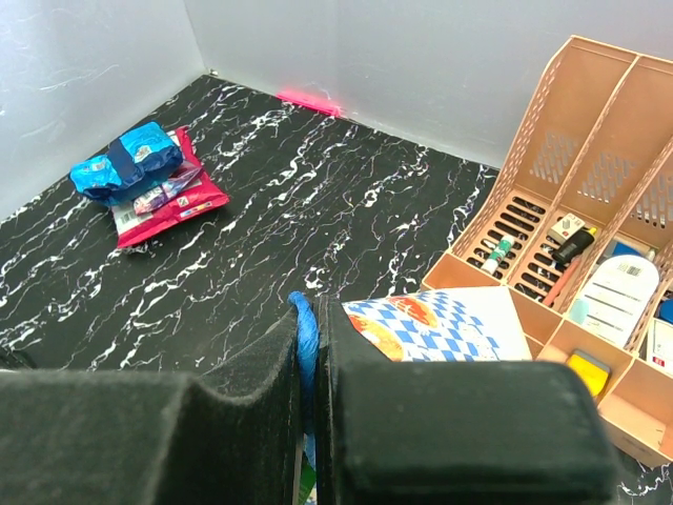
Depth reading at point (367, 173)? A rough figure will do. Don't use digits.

Seventy-eight centimetres

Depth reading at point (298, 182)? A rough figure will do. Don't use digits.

Seventy-seven centimetres

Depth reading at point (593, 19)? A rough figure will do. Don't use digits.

Fifty-six centimetres

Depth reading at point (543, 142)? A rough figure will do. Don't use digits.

Sixty-three centimetres

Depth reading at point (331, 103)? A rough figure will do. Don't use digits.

Eighty-nine centimetres

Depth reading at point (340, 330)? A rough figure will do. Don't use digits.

Eleven centimetres

